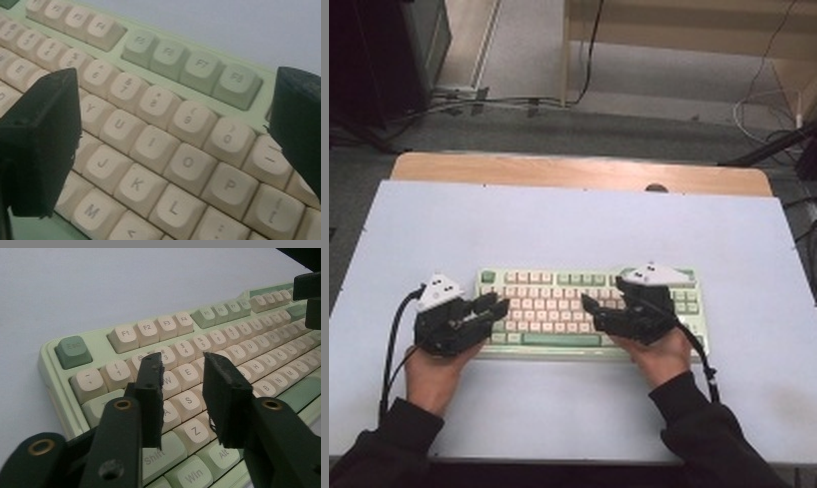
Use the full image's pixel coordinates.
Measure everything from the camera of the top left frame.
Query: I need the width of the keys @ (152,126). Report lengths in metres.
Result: around 0.016 m
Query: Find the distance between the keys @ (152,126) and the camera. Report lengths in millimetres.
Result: around 143 mm
